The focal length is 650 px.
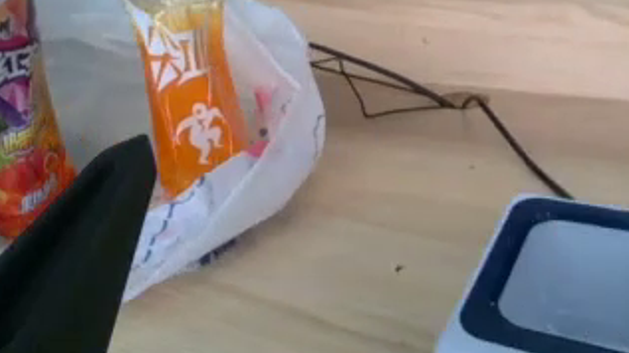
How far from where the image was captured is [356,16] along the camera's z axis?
0.69 metres

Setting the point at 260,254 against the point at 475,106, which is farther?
the point at 475,106

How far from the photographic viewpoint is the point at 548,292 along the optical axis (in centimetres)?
25.1

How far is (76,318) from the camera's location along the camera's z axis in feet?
0.29

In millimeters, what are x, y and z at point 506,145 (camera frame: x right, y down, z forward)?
(158, -25, 524)

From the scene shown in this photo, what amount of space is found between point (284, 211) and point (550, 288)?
0.24 metres

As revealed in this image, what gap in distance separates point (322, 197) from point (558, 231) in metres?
0.22

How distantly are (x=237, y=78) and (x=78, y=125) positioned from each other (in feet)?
0.48

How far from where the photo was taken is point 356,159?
1.735 feet

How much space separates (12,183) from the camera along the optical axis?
17.39 inches

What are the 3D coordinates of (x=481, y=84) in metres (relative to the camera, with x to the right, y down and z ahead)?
(0.169, -0.093, 0.648)

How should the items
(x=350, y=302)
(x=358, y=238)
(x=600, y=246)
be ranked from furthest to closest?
(x=358, y=238) → (x=350, y=302) → (x=600, y=246)

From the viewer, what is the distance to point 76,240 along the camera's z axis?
95 mm

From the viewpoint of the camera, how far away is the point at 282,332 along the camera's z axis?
34.9 cm

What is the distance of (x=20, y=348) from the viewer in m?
0.08

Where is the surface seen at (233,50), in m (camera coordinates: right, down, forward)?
(-0.063, -0.098, 0.518)

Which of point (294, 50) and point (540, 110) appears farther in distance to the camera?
point (540, 110)

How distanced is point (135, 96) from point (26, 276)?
1.650 ft

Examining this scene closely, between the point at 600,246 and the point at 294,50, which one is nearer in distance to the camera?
the point at 600,246

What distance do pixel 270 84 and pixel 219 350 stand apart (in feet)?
0.75

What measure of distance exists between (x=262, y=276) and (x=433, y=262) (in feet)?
0.34

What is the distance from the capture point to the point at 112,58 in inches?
21.08

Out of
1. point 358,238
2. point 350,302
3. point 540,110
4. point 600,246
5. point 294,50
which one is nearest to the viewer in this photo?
point 600,246
